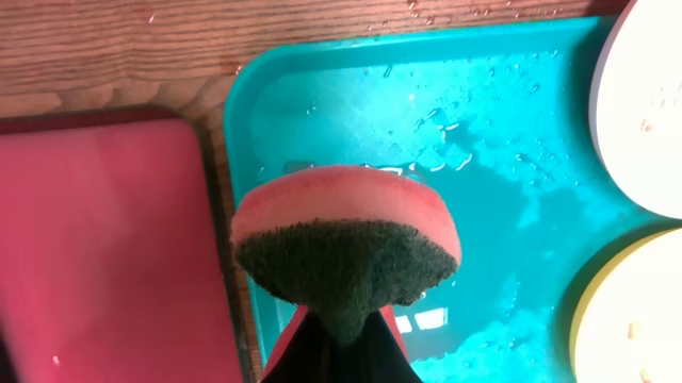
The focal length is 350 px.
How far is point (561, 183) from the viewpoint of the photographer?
0.822 ft

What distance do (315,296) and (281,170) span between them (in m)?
0.175

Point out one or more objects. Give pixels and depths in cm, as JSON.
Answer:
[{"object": "sponge", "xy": [346, 250], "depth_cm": 6.7}]

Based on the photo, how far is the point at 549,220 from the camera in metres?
0.256

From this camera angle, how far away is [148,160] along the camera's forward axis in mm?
231

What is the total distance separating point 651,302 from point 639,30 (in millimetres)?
204

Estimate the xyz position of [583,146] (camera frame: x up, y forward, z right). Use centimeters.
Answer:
(3.3, 24.5, 17.2)

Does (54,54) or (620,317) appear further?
(620,317)

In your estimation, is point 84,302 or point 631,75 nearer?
point 631,75

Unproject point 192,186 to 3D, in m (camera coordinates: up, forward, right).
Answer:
(0.004, 0.235, -0.103)

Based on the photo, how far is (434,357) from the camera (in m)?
0.277

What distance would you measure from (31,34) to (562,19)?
34.3cm

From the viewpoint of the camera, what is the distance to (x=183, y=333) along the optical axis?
0.845 ft

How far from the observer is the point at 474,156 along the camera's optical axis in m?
0.244

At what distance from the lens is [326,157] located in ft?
0.784

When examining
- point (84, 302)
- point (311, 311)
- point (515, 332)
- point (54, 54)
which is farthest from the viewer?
point (515, 332)

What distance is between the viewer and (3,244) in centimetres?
23.8
